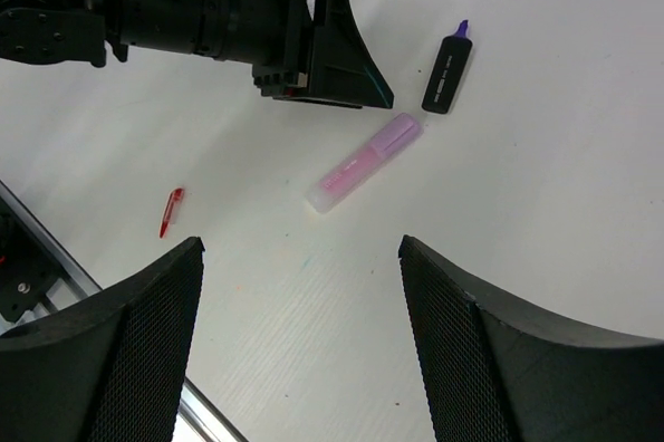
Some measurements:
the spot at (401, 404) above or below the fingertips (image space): Below.
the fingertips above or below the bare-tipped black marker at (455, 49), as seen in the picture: Below.
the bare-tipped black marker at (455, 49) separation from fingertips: 314 mm.
